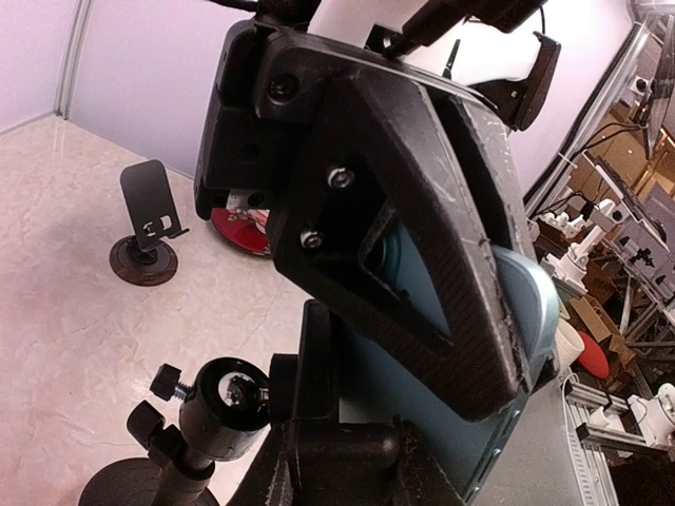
**Question:** Checking: how far is the spot at (153, 349) from my camera right now (centimeters)? Leave out the unit.
**Answer:** 35.6

**Question:** Determine whether the spot at (226, 339) is located at a distance greater than 70 centimetres from the camera.
**Answer:** no

**Question:** At what distance from the camera does the spot at (52, 300) appear (centimeters)? Leave out the unit.
**Answer:** 32.8

**Question:** How far into the scene is the spot at (254, 236), counting from the camera (centimeters)? Leave out the unit.
**Answer:** 58.1

**Question:** In this picture, how far from the camera is the spot at (398, 397) (centimeters)? Leave out the unit.
**Answer:** 9.4

**Question:** How far off is the spot at (338, 103) from whoever took this picture (centimeters)? Leave out the unit.
**Answer:** 7.9

